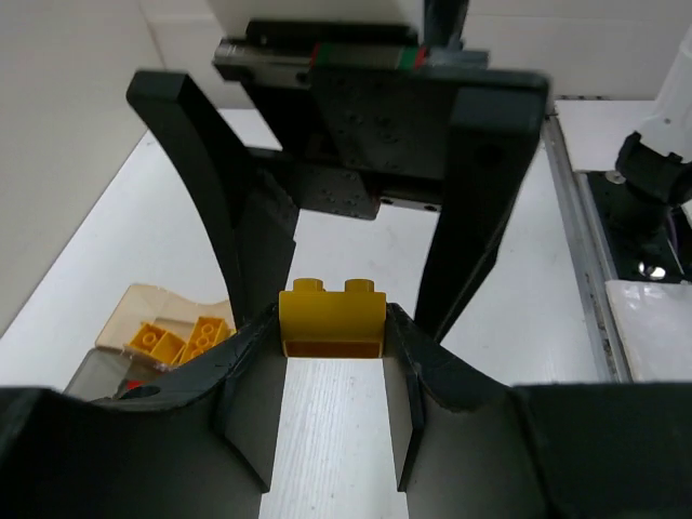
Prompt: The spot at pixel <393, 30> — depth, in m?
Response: About 0.108 meters

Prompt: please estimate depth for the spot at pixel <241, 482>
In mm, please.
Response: About 86 millimeters

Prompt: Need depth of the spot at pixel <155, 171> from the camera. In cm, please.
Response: About 69.6 centimeters

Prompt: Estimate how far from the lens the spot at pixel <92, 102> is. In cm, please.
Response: About 63.4 centimeters

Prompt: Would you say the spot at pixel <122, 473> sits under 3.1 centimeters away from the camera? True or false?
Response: False

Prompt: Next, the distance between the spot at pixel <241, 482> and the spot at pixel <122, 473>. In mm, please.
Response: About 42 millimeters

